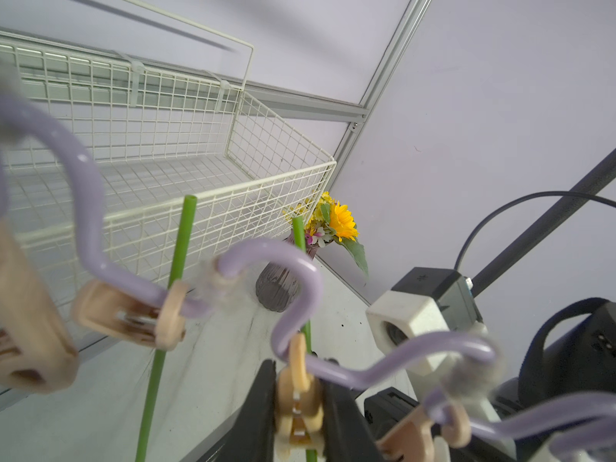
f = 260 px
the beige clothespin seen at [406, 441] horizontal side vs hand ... Right.
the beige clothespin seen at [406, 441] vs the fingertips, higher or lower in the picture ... Lower.
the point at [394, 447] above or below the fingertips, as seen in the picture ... Below.
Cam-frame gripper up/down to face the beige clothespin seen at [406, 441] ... Down.
